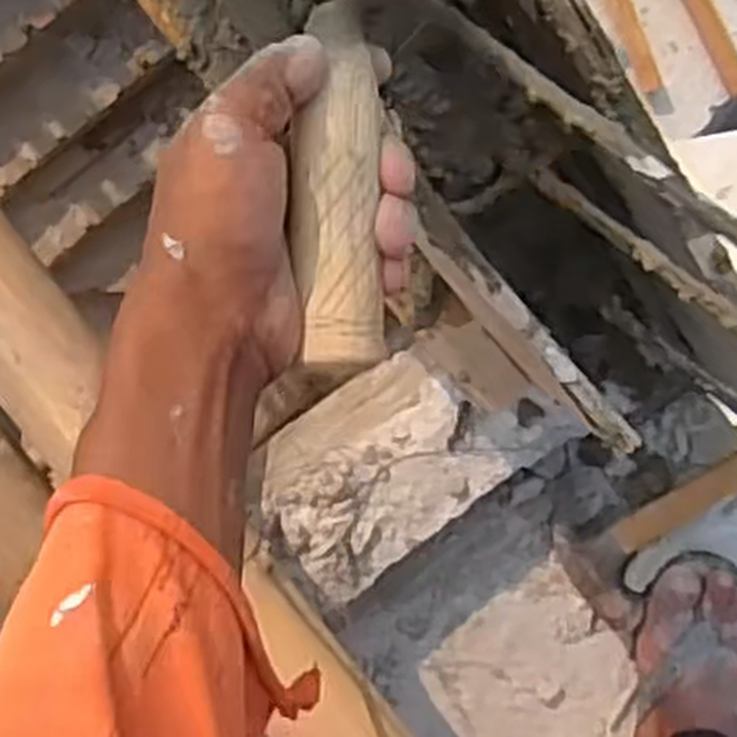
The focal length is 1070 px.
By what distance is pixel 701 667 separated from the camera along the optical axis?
0.854 metres

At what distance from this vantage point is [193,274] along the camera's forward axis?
345 millimetres

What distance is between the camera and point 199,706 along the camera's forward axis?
12.31 inches

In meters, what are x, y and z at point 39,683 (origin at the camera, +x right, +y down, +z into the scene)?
(-0.089, 0.083, 0.297)

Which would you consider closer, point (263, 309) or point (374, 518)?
point (263, 309)

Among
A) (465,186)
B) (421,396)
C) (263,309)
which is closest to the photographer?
(263,309)

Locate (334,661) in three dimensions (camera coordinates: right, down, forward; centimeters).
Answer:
(-2.4, 18.3, 72.1)

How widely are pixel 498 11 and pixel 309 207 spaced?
222mm

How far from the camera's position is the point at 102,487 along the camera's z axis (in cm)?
32.3

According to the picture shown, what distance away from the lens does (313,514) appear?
2.585 feet

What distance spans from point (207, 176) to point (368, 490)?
1.542ft

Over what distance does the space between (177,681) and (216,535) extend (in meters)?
0.045

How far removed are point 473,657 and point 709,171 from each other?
1.449m

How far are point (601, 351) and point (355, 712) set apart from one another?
284 millimetres

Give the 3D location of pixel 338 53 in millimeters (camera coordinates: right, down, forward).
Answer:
(-11, -113, 370)

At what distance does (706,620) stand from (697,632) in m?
0.012

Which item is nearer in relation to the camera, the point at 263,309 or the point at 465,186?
the point at 263,309

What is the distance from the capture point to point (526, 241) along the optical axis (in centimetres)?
69.6

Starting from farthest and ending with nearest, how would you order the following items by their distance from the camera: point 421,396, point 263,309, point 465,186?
1. point 421,396
2. point 465,186
3. point 263,309

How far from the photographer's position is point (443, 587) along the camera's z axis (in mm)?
869

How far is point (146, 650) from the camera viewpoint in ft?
1.008

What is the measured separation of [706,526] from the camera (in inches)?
34.16
